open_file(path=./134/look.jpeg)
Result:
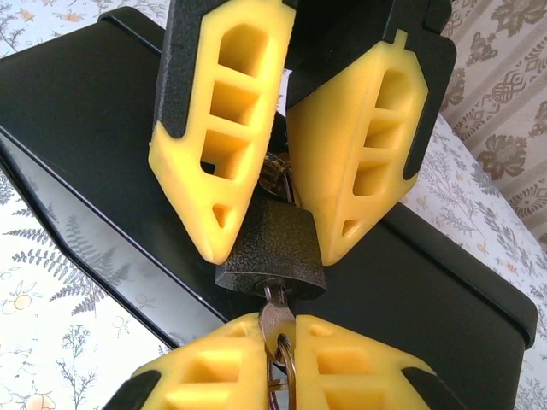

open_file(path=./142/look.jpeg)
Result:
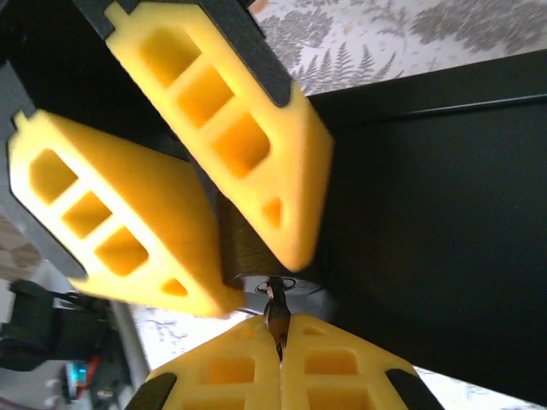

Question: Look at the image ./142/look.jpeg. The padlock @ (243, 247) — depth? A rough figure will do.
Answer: roughly 83 millimeters

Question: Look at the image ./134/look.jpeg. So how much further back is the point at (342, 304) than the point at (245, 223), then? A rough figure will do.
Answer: roughly 21 millimeters

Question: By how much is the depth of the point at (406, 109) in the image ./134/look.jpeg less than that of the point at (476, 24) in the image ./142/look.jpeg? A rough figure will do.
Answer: 207 millimeters

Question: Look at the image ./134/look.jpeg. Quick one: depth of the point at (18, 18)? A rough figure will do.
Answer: roughly 378 millimeters

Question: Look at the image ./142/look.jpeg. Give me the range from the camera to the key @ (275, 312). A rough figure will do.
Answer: roughly 85 millimeters

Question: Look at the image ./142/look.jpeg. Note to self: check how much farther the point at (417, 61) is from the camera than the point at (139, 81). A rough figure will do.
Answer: roughly 255 millimeters

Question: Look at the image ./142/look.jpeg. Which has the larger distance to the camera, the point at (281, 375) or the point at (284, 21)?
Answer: the point at (284, 21)

